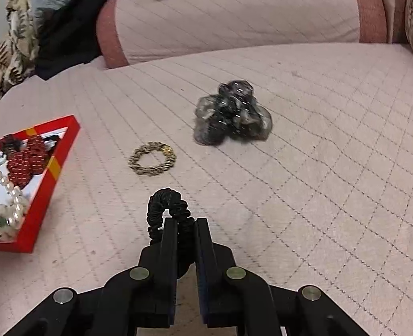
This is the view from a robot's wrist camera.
* **the black scrunchie seen at (168, 205) depth from viewpoint:** 0.126 metres
* **pixel (67, 41) depth from viewpoint:** 0.610 metres
* **pixel (146, 312) depth from viewpoint:** 0.065 metres
* **pixel (163, 312) depth from viewpoint:** 0.066 metres
* **pixel (338, 219) depth from viewpoint:** 0.212 metres
